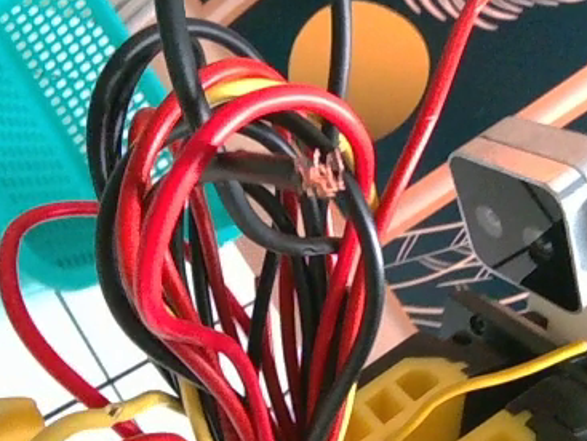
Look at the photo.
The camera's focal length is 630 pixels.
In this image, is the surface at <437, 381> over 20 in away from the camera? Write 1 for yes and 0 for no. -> 0
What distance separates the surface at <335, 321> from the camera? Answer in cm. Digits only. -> 11.1
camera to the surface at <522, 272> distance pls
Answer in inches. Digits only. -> 6.8
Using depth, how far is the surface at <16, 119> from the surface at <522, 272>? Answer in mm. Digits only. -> 506
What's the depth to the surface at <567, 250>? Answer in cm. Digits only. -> 14.8
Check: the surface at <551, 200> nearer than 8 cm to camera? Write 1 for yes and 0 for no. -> 0
